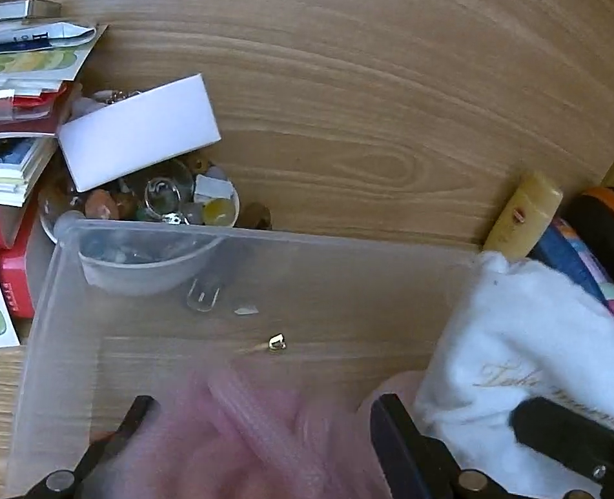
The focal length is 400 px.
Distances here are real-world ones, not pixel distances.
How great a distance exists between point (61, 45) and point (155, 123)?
56 millimetres

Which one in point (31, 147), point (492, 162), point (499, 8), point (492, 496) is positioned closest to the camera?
point (492, 496)

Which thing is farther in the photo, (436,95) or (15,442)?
(436,95)

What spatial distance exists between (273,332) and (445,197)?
0.674 ft

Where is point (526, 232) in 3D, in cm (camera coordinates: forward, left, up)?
(31.7, -19.6, 2.0)

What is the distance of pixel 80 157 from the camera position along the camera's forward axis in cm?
15.4

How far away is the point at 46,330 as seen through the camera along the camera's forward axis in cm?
10.2

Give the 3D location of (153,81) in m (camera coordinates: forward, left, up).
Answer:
(0.208, 0.087, 0.102)

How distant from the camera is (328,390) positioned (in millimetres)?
201

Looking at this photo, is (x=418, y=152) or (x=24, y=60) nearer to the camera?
(x=24, y=60)

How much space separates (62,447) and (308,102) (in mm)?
232

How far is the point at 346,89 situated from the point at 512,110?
15.0 centimetres

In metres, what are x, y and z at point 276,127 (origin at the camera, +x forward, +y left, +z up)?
(0.252, 0.019, 0.080)

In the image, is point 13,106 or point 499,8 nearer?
point 13,106

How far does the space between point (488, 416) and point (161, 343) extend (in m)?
0.158

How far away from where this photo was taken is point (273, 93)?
0.776 feet

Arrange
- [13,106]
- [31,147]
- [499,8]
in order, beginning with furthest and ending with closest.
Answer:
[499,8], [31,147], [13,106]

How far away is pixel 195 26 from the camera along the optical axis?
7.66 inches

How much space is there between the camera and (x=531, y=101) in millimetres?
283

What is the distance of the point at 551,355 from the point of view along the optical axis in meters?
0.112

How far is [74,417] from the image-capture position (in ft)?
0.422

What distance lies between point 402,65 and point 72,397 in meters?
0.268

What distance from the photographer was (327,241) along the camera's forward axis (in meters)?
0.175
